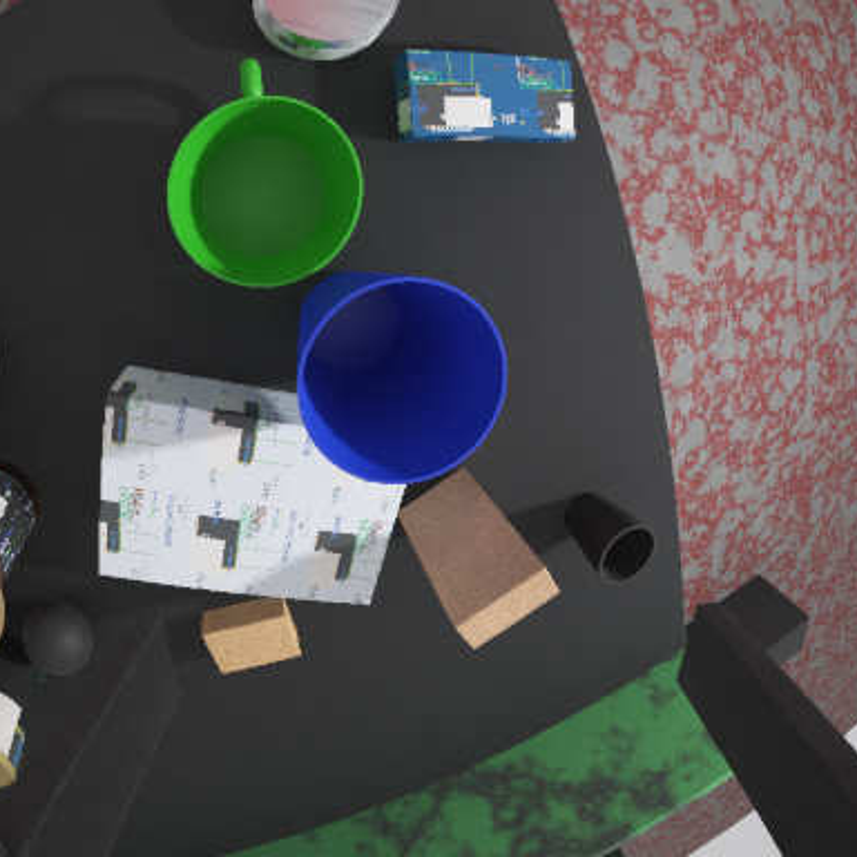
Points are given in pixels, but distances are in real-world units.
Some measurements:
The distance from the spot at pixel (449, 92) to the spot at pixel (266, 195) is 12.5 centimetres.
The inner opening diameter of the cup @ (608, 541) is 5.0 centimetres.
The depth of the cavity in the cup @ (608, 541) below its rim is 6.9 centimetres.
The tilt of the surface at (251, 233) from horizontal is 0°.
